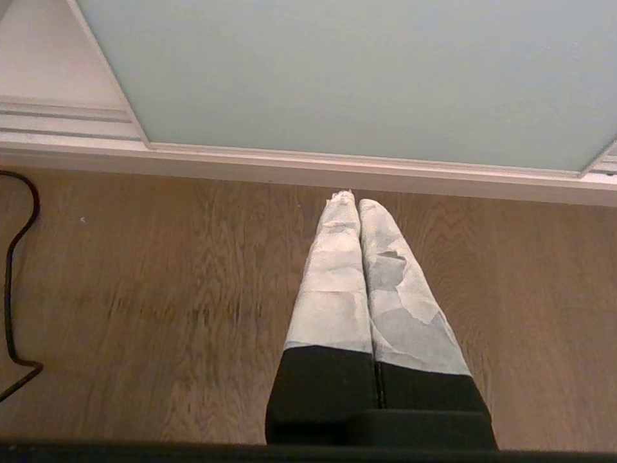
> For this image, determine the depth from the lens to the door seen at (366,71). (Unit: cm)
58.5cm
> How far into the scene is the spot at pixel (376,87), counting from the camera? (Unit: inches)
24.0in
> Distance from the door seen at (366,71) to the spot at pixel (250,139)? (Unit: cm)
25.8cm
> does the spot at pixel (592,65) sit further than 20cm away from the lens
Yep
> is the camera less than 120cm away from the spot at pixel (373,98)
Yep
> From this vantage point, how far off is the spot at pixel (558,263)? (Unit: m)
0.799m
